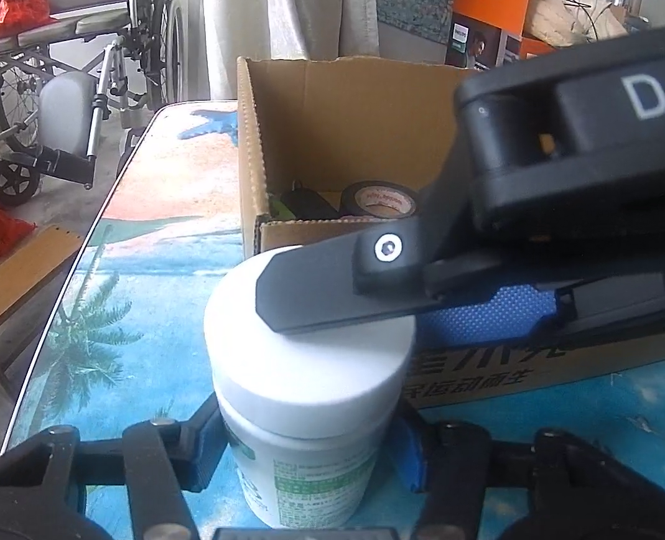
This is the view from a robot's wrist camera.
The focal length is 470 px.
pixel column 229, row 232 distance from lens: 315 mm
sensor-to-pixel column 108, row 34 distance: 1081 mm
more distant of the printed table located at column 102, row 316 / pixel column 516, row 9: pixel column 516, row 9
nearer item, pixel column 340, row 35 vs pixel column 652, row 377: pixel column 652, row 377
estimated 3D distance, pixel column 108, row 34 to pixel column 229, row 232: 1141 mm
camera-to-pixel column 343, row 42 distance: 1388 mm
